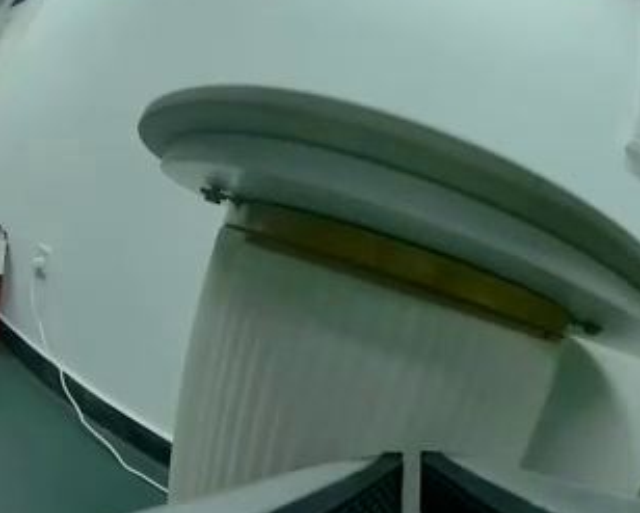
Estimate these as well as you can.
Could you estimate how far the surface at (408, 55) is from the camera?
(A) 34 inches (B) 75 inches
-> A
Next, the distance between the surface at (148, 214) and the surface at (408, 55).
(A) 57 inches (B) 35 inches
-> B
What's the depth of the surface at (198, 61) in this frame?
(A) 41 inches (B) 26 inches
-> A
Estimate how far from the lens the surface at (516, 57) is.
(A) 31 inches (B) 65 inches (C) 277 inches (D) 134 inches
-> A
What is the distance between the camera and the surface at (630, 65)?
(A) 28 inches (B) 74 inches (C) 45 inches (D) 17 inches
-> A
